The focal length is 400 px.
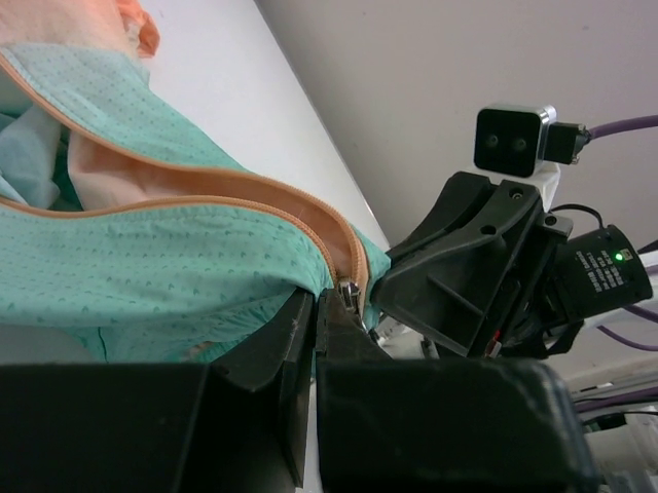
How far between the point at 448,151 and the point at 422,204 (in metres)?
0.108

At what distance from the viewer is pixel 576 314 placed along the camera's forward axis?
10.81 inches

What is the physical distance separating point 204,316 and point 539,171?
21.8cm

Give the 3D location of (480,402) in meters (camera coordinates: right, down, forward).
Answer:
(0.013, 0.013, 0.035)

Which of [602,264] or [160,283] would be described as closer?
[160,283]

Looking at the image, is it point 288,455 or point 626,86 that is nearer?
point 288,455

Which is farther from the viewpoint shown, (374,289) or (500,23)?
(500,23)

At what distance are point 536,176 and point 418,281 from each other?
123 millimetres

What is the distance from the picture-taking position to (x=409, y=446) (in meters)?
0.033

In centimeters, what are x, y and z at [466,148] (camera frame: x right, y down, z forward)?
(24.6, -17.1, 71.0)

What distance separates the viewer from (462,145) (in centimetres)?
71.2

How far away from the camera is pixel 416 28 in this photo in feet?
2.306

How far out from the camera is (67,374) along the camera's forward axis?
1.48 inches

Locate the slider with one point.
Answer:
[351, 294]

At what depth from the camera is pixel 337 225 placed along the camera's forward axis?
0.557 feet

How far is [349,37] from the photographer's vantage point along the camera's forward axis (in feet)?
2.512

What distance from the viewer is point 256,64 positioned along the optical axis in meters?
0.664

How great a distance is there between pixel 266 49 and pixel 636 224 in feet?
2.218
